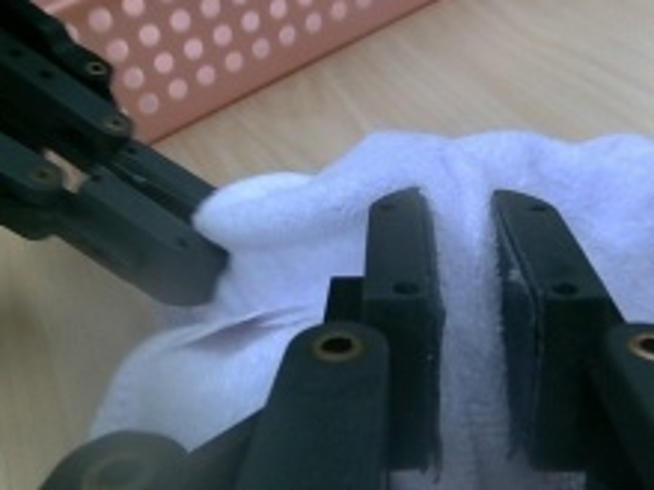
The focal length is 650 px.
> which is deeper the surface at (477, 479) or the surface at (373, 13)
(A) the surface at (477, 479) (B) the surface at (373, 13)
(B) the surface at (373, 13)
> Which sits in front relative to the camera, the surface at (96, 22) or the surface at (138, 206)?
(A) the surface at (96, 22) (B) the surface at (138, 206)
(B) the surface at (138, 206)
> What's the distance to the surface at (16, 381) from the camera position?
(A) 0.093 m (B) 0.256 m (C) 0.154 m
(B) 0.256 m
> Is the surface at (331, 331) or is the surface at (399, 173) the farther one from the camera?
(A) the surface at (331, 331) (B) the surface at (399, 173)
(B) the surface at (399, 173)
